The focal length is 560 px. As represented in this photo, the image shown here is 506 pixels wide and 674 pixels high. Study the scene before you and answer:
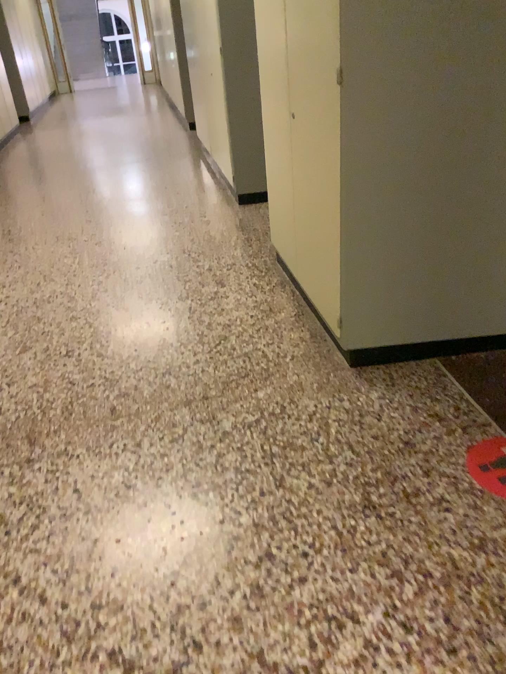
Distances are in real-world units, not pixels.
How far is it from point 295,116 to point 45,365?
1.62 metres

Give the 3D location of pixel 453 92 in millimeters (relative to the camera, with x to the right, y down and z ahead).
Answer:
(673, -794, 1870)

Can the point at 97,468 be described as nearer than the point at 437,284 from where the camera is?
Yes

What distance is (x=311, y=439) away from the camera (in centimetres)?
204

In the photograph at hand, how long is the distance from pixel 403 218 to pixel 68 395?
62.0 inches

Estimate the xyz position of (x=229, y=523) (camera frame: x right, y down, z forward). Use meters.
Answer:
(-0.07, 0.60, 1.74)

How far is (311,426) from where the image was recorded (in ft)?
6.91

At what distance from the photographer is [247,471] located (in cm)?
193

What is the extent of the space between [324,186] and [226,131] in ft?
7.73

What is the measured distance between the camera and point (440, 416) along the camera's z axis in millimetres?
2088

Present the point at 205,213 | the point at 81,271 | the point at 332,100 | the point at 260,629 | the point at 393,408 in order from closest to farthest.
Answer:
the point at 260,629
the point at 332,100
the point at 393,408
the point at 81,271
the point at 205,213

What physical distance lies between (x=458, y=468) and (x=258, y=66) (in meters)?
2.18

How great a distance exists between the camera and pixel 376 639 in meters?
1.38

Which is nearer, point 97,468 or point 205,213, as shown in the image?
point 97,468

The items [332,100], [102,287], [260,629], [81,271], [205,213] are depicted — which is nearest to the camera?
[260,629]

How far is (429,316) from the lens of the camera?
2271 millimetres

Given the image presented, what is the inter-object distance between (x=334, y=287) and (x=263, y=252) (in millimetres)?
1434

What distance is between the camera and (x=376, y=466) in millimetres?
1896

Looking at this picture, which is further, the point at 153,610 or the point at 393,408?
the point at 393,408

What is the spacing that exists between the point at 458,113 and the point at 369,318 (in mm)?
812

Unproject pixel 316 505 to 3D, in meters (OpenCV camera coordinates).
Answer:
(0.20, 0.56, 1.77)

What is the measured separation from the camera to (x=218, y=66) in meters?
4.32

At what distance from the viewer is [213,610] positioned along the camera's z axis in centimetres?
149
